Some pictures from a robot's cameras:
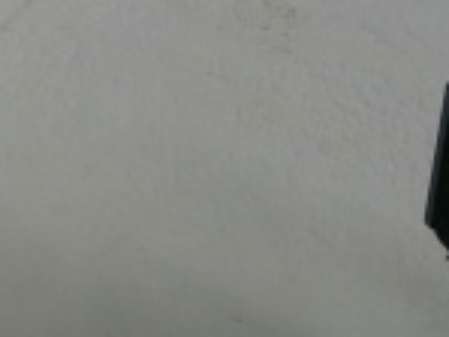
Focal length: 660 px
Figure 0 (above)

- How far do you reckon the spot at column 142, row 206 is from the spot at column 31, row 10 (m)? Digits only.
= 0.077
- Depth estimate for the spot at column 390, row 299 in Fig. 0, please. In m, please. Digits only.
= 0.138
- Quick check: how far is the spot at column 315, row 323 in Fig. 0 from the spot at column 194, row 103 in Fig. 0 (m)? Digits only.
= 0.061
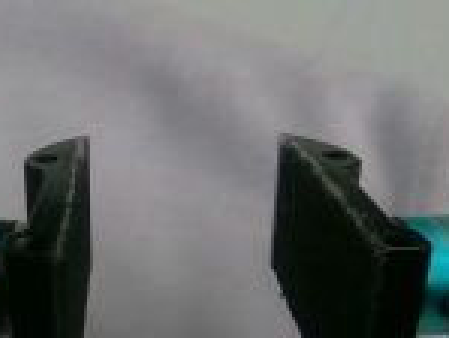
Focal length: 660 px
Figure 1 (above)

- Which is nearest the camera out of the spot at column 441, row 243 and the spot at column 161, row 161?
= spot at column 441, row 243
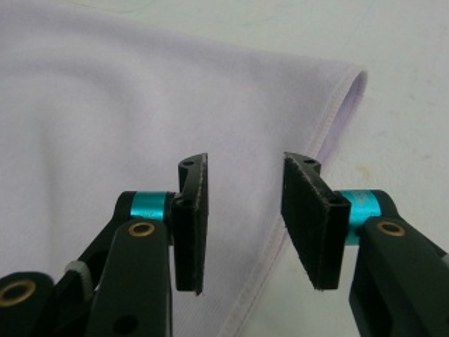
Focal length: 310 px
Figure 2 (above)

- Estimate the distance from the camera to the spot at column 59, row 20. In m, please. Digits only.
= 0.315
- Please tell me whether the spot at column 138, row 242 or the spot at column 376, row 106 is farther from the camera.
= spot at column 376, row 106
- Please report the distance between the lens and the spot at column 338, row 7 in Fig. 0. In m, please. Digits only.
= 0.193
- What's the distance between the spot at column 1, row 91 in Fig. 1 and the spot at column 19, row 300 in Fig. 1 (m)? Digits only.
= 0.122
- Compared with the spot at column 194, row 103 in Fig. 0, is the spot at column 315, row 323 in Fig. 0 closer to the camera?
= yes
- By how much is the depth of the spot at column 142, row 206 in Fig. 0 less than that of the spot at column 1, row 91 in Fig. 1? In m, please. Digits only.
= 0.036
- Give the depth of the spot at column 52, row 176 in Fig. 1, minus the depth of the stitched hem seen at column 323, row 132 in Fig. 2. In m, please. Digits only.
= -0.096
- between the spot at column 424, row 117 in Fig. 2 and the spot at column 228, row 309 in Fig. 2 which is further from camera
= spot at column 424, row 117 in Fig. 2
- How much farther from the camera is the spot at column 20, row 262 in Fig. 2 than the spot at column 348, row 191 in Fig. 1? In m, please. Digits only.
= 0.060
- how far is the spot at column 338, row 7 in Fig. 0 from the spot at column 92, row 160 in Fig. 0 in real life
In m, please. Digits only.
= 0.088
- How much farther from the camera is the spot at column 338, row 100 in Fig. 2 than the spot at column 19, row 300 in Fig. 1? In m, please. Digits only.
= 0.117
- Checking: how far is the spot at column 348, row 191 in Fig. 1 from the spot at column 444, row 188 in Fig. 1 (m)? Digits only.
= 0.092
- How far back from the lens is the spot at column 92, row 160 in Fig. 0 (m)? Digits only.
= 0.151
